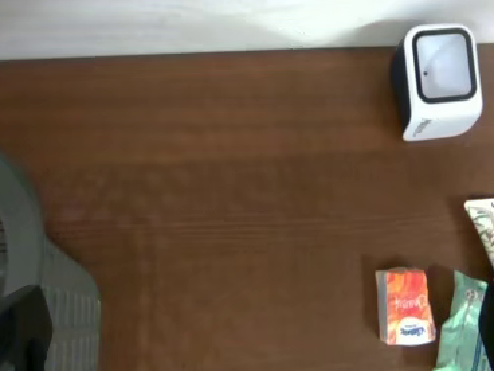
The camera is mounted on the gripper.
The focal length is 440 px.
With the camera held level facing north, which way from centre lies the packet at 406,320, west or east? east
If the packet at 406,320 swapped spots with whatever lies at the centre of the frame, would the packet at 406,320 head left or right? left
